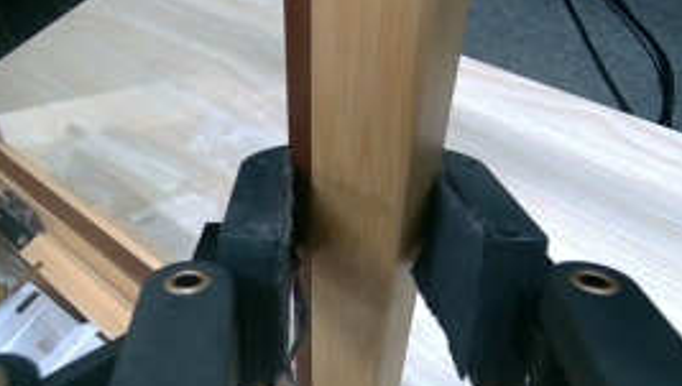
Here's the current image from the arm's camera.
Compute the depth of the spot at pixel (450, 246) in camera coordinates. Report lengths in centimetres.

8.7 cm, roughly.

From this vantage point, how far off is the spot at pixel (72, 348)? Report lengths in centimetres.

Depth: 21.6 cm.

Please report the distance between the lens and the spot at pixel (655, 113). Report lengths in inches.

Approximately 43.7 in.

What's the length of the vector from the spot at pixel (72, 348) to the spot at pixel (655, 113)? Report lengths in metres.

Roughly 1.168 m in a straight line.

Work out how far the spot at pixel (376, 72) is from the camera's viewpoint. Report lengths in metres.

Depth: 0.073 m.

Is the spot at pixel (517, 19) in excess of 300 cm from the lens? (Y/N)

N.

